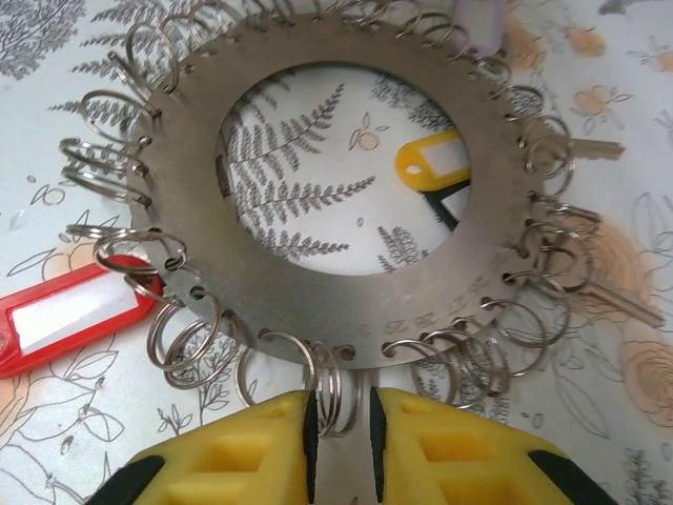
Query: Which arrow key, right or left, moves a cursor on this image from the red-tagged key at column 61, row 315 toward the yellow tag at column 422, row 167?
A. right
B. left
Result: A.
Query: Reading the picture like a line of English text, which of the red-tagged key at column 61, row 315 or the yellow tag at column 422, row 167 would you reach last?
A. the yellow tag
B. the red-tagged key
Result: A.
